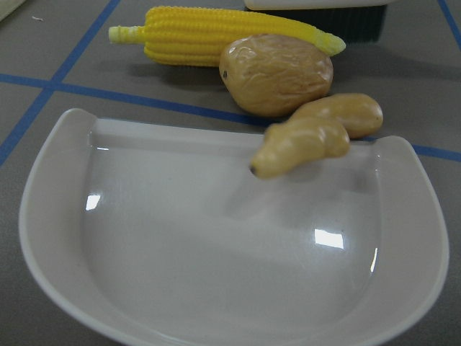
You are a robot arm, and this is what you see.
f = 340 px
If you're looking at the brown potato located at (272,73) in the image and want to look at the yellow corn cob next, which way do you shift your gaze, left or right? Answer: Left
Counting pixel columns from the left edge, does the yellow corn cob sit in a lower-numbered column than the brown potato? Answer: Yes
